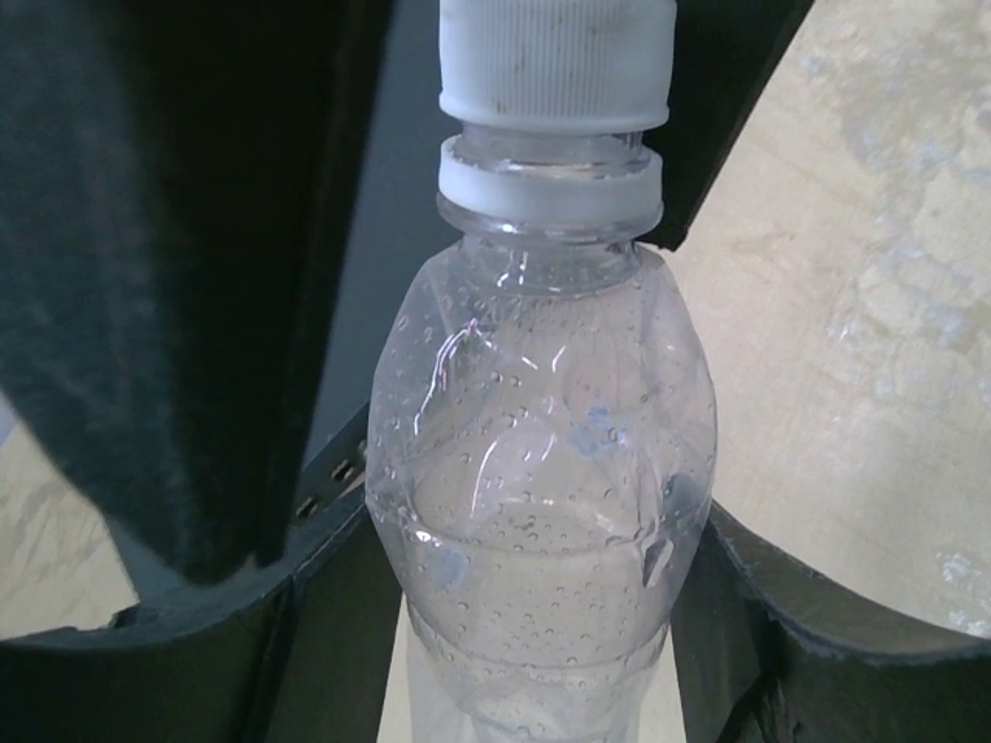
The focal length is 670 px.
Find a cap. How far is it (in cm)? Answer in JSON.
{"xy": [556, 65], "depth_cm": 7.8}
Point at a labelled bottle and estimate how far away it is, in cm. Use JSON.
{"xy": [542, 426], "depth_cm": 9.2}
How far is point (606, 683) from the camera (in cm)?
11.3
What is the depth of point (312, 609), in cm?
8.3
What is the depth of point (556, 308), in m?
0.091
